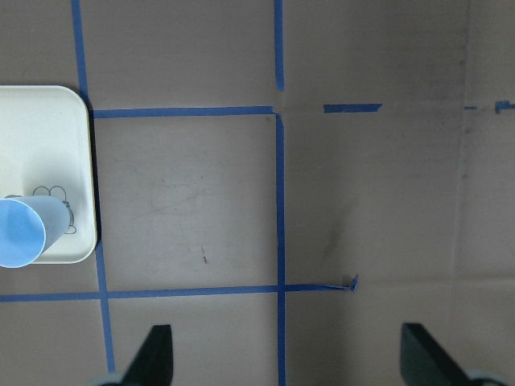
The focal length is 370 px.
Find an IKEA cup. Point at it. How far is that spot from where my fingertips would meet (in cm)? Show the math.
Where the fingertips would meet: pixel (288, 328), depth: about 16.0 cm
IKEA cup: pixel (45, 223), depth: about 40.3 cm
Ahead = object depth - fingertip depth = 40.3 - 16.0 = 24.3 cm
Right of the fingertips: about -24.6 cm
Down from the fingertips: about -2.5 cm
Distance = sqrt(ahead^2 + right^2 + down^2) = sqrt(24.3^2 + (-24.6)^2 + (-2.5)^2) = 34.7 cm
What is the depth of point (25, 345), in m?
0.51
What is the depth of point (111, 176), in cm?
47.4
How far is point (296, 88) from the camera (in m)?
0.47
